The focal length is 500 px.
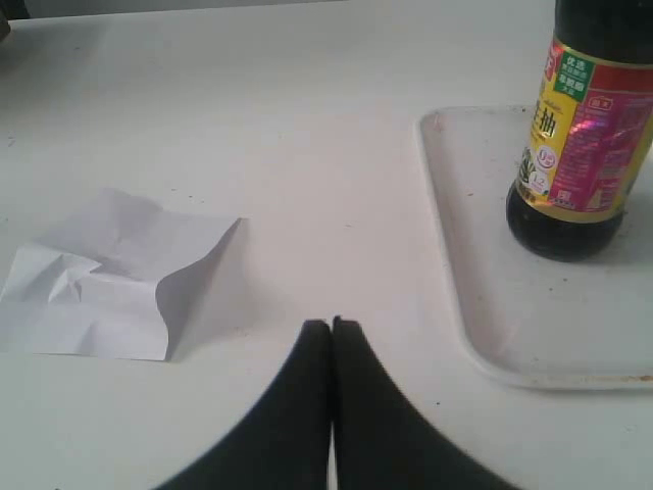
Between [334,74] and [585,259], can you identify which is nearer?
[585,259]

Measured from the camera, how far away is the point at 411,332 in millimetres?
279

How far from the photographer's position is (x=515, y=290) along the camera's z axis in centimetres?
29.8

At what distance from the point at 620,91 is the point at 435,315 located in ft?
0.47

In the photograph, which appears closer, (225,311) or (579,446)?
(579,446)

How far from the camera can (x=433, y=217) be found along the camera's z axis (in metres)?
0.34

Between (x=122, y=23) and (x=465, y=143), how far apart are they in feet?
1.52

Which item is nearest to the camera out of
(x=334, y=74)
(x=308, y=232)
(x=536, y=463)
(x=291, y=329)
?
(x=536, y=463)

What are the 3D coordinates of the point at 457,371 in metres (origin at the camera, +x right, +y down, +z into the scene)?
(0.069, 0.077, 0.261)

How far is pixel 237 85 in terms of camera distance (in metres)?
0.50

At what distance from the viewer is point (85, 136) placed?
1.440 ft

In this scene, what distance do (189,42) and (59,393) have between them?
1.442 ft

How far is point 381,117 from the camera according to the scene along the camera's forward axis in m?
0.45

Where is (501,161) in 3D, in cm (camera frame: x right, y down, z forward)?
(13.7, -4.7, 39.1)

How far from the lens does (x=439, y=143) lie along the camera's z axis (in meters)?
0.41

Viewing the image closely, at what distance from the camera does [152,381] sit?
0.26 meters

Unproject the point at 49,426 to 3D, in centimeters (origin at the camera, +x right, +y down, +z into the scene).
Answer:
(-13.4, 9.9, 24.7)

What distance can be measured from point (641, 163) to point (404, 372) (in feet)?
0.54

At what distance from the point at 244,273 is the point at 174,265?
0.146ft

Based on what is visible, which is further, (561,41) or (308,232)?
(308,232)

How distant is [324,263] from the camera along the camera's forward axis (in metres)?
0.32

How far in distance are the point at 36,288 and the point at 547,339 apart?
0.957ft

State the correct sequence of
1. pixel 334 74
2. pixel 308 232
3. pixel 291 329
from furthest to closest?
pixel 334 74, pixel 308 232, pixel 291 329
